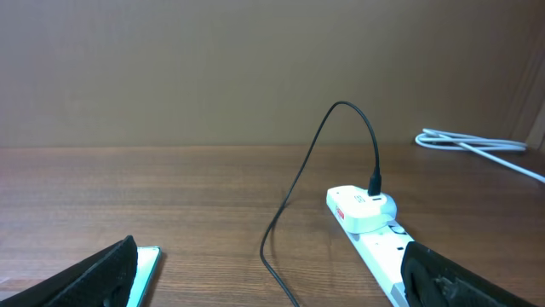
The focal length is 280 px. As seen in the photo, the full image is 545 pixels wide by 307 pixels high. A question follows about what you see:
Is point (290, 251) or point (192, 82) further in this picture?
point (192, 82)

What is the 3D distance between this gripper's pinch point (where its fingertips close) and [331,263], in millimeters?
259

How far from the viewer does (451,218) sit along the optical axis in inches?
15.27

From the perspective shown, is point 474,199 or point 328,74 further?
point 328,74

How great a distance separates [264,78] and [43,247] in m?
0.45

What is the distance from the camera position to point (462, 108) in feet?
1.92

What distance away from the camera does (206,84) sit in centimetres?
58.3

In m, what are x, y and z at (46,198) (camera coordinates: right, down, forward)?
(-0.378, 0.077, 0.462)

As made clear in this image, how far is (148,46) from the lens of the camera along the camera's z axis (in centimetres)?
55.2

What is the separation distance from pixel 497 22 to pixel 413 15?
157mm

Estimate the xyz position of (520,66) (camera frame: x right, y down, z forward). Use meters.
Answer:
(0.498, -0.170, 0.543)

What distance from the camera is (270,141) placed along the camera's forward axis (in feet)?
2.08

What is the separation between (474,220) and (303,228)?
241mm

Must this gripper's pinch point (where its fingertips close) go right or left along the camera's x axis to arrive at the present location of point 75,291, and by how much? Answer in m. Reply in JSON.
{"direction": "left", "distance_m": 0.047}

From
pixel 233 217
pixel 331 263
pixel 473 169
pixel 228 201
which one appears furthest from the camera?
pixel 473 169

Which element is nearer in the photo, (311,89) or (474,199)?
(474,199)

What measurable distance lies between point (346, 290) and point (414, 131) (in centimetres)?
44.6

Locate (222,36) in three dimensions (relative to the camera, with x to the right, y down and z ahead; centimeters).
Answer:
(-9.2, -22.8, 53.9)

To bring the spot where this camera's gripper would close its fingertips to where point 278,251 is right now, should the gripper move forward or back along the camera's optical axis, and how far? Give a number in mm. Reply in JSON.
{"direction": "forward", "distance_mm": 247}

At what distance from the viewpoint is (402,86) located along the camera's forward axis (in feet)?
1.87

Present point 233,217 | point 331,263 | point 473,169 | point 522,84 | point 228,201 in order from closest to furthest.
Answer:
1. point 331,263
2. point 233,217
3. point 228,201
4. point 473,169
5. point 522,84

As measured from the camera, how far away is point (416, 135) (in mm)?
617

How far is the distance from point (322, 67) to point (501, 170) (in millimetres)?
385

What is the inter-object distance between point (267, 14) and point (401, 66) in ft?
0.93

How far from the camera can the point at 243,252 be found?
34.2 centimetres

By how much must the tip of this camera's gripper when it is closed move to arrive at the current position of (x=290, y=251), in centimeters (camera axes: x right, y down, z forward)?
(2.6, 8.8, 24.6)

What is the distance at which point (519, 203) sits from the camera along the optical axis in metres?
0.41
